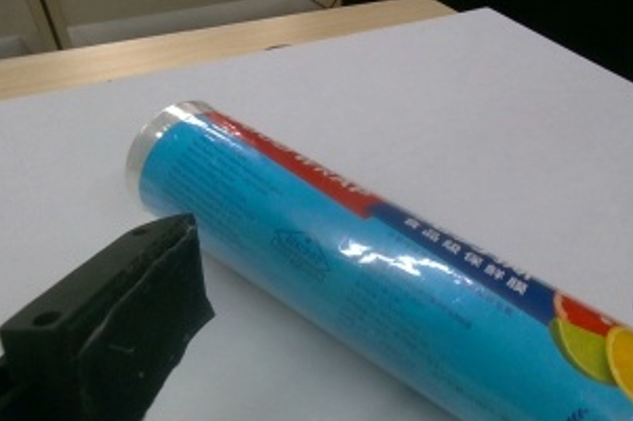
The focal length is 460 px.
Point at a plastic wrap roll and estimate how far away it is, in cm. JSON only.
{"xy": [545, 373], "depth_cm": 13.8}
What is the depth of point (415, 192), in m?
0.28
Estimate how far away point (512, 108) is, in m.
0.37
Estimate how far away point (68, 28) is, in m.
1.21
